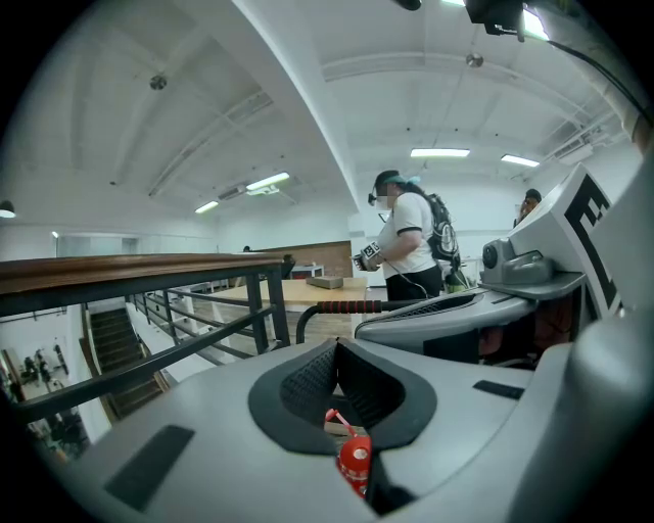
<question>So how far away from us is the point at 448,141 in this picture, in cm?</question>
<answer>228</answer>
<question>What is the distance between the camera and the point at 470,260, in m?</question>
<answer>2.69</answer>
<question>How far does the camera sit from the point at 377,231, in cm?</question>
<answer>396</answer>
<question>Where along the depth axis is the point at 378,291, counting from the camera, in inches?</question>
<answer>147</answer>
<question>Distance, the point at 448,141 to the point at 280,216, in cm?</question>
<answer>488</answer>
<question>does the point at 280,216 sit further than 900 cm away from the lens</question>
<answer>No.</answer>
